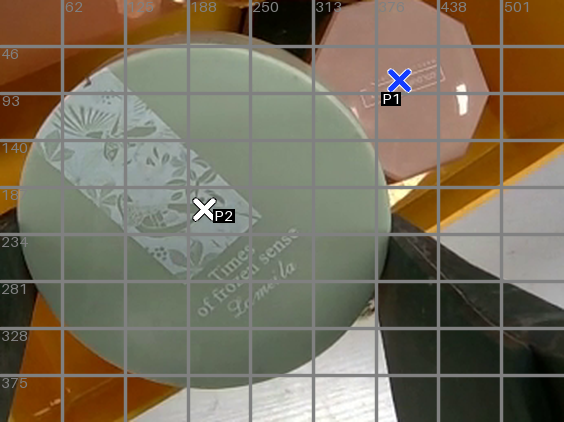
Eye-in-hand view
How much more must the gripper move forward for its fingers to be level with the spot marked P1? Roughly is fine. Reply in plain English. The gripper's remaining advance to be level with the spot marked P1 is 8 cm.
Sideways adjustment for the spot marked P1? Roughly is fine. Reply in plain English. The left/right displacement of the spot marked P1 relative to the tool tip is 6 cm right.
